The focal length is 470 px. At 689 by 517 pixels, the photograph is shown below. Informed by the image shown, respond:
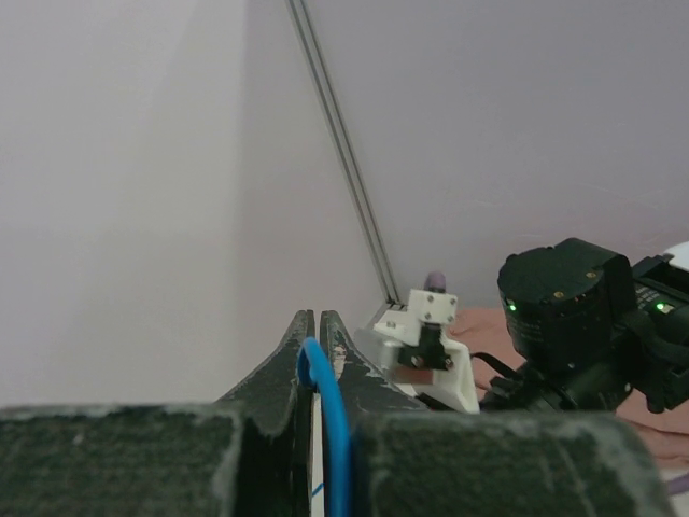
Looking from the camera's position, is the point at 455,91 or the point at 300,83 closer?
the point at 455,91

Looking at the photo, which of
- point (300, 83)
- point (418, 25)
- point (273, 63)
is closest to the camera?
point (418, 25)

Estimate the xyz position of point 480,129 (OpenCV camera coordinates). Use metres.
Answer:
(0.248, -0.236, 0.863)

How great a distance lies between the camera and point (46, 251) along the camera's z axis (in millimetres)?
575

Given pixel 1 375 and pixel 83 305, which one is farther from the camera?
pixel 83 305

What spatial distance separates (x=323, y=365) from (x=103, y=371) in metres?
0.652

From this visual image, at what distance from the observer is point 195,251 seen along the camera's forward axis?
2.472 ft

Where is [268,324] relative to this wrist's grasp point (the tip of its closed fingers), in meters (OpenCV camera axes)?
(-0.137, 0.107, 0.734)

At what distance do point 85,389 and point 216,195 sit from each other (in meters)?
0.357

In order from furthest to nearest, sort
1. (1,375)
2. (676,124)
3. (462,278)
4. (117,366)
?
(462,278)
(676,124)
(117,366)
(1,375)

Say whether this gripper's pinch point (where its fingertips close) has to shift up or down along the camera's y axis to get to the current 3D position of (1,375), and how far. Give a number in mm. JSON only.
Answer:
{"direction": "down", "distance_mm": 122}

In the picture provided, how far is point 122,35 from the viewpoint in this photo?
0.645m

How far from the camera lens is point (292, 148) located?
3.036ft

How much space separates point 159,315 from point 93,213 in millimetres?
180

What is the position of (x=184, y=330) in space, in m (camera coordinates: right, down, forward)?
(-0.258, 0.116, 0.739)

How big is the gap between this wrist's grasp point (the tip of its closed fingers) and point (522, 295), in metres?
0.158

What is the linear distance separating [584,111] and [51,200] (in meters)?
0.799

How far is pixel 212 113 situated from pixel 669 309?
69.3 centimetres

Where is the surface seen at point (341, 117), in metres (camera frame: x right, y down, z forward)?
(-0.007, -0.303, 1.007)

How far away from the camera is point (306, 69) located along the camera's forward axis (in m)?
0.950

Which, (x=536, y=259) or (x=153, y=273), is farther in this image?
(x=153, y=273)

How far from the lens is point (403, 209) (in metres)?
1.054

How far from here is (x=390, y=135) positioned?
3.182 feet

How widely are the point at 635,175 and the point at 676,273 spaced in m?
0.533

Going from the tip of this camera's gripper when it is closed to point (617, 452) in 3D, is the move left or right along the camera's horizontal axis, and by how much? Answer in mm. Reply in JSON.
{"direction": "right", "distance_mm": 27}

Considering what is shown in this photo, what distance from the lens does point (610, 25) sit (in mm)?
682

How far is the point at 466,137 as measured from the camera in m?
0.887
